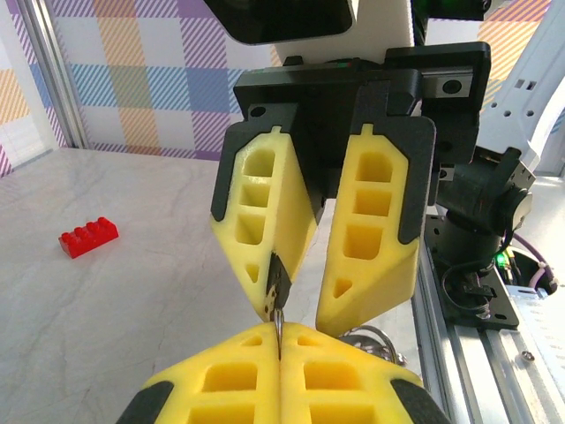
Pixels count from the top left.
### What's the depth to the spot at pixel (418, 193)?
9.9cm

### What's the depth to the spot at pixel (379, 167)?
10.9cm

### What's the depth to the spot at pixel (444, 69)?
12.0cm

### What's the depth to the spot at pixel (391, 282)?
10.0cm

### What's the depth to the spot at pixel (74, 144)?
80.9cm

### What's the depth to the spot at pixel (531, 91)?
31.0cm

